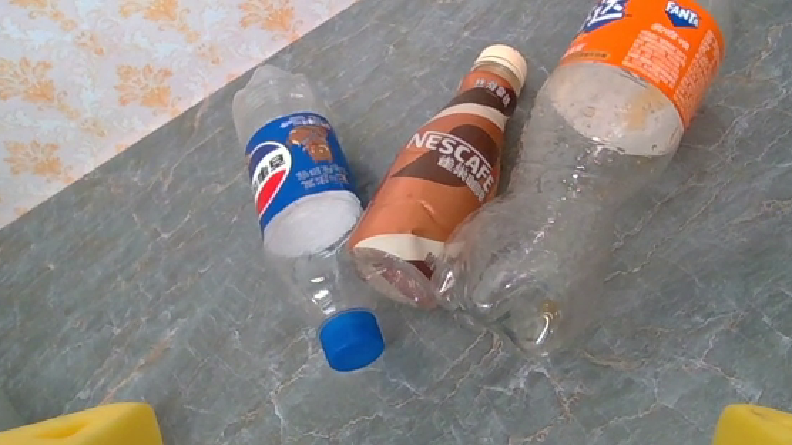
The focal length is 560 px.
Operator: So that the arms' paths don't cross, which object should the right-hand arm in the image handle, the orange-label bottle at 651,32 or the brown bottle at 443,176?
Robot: the orange-label bottle
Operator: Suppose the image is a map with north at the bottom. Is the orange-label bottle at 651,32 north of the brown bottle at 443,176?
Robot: no
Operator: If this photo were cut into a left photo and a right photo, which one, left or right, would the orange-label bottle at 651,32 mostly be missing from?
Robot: left
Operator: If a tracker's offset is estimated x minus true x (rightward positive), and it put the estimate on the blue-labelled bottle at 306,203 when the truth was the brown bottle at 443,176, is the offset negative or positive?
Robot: negative
